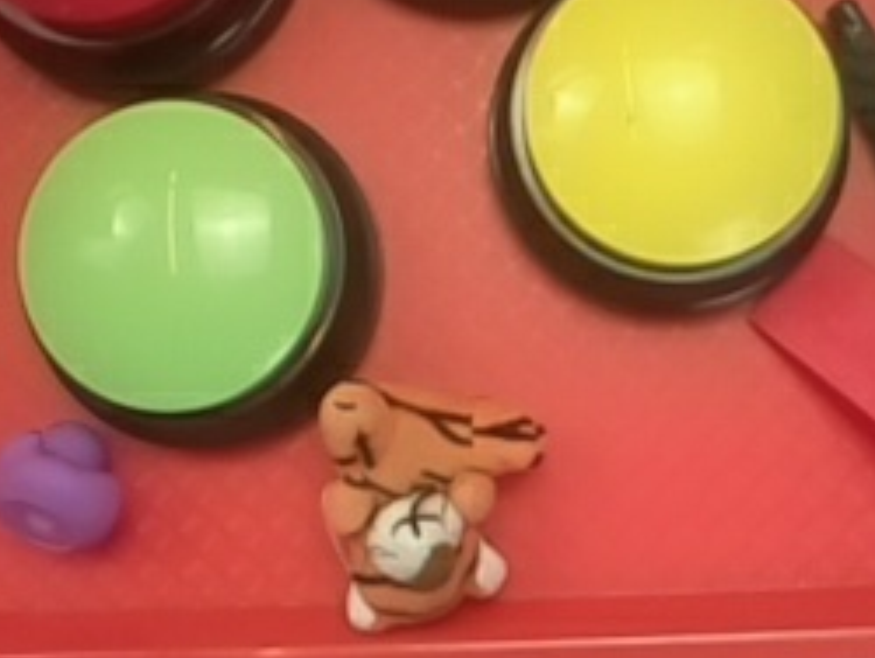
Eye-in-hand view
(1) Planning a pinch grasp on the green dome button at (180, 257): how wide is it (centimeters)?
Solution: 7.6 centimeters
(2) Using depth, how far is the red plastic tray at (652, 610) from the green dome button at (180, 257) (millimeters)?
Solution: 136 millimeters
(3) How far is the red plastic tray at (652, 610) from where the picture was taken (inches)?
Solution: 11.0 inches
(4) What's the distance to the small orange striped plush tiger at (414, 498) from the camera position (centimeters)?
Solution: 25.7 centimeters
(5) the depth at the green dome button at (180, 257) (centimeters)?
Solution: 25.1 centimeters
